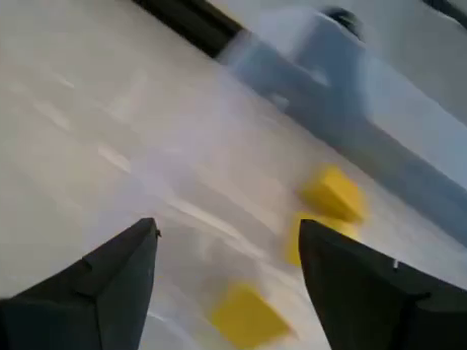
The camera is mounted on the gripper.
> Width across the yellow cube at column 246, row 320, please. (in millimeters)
32
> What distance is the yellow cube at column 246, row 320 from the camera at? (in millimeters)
176
